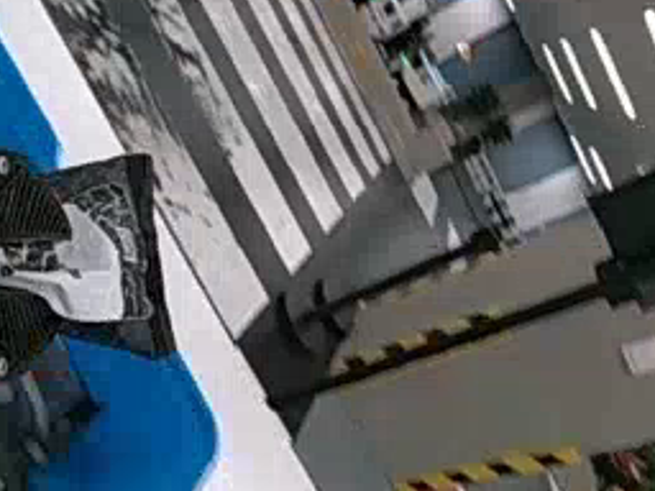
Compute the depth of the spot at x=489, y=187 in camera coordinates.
Its depth is about 11791 mm.
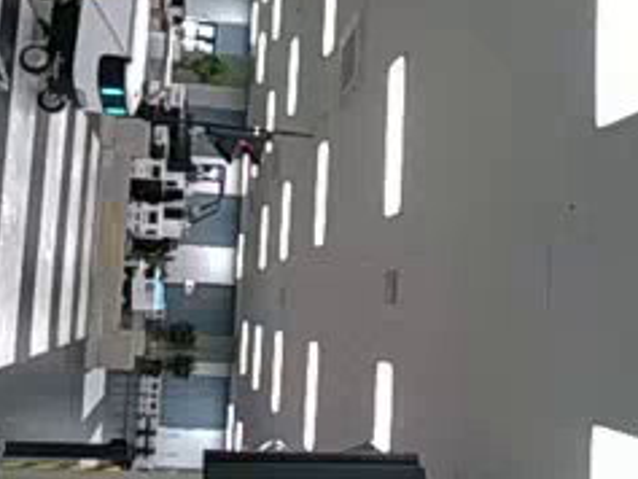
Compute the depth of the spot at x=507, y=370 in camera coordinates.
Its depth is about 3106 mm.
